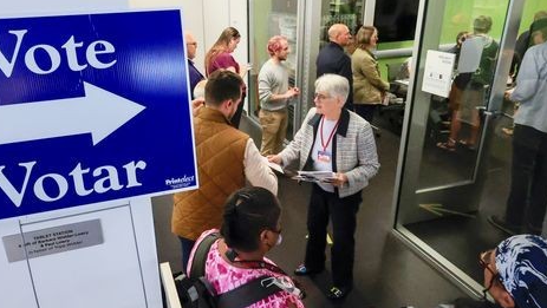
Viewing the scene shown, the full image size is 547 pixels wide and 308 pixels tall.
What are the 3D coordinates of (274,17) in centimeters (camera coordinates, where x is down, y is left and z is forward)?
(-178, -1, 536)

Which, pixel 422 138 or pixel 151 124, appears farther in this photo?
pixel 422 138

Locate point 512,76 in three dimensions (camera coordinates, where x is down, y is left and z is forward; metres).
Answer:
(-0.52, -1.59, 2.84)

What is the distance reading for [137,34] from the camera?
0.99 metres

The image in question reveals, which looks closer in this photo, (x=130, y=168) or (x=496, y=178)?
(x=130, y=168)

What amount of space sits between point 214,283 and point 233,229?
17 centimetres

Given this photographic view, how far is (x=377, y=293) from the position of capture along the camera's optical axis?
289 centimetres

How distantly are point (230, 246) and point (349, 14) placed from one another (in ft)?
14.4

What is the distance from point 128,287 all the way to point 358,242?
2480 mm

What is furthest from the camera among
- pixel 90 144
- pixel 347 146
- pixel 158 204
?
pixel 158 204

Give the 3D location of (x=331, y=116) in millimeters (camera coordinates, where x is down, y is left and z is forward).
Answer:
(-220, -334, 2420)

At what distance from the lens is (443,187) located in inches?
142

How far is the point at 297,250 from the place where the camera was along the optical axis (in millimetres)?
3345

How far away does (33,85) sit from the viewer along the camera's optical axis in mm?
934

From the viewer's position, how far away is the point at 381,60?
22.2 ft

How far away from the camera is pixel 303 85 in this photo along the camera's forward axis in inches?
190

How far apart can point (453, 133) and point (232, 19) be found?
416 centimetres

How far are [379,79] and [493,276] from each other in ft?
12.6

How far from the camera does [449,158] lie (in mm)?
3446

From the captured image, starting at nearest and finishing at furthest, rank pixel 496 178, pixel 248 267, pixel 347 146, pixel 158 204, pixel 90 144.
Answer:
pixel 90 144
pixel 248 267
pixel 347 146
pixel 496 178
pixel 158 204

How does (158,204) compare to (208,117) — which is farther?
(158,204)

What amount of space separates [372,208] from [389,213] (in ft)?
0.52

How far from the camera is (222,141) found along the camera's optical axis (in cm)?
197
